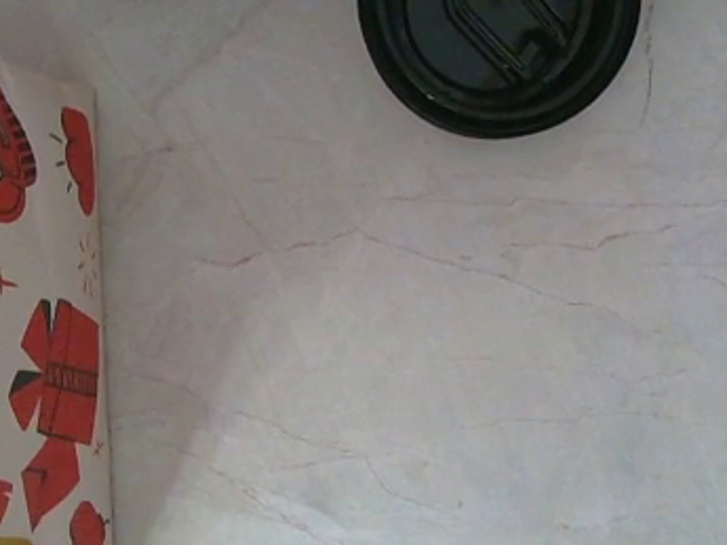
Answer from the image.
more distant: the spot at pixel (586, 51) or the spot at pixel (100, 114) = the spot at pixel (100, 114)
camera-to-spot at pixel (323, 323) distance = 32.1 cm
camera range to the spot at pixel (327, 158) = 32.0 cm
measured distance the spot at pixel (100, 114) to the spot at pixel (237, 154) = 6.1 cm
